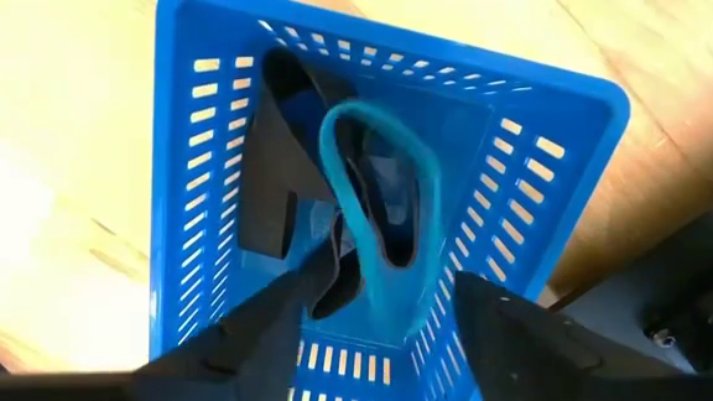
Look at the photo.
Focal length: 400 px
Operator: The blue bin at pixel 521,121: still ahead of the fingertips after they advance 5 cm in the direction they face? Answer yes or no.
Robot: No
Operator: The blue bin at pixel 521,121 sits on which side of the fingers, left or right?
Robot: Right
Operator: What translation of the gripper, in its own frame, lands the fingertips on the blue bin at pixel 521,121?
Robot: 4.7 cm right, 4.0 cm up, 3.9 cm forward
